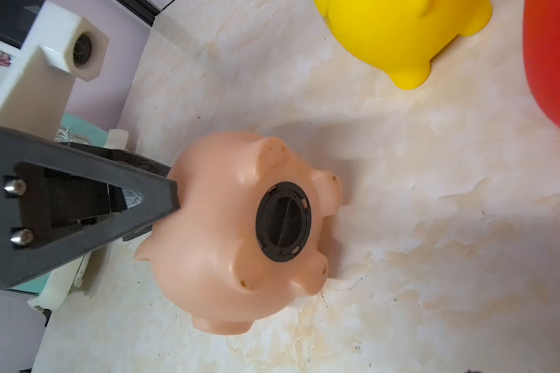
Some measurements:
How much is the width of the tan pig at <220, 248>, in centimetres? Just about 9.7 centimetres.
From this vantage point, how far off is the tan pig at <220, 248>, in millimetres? About 160 millimetres from the camera.
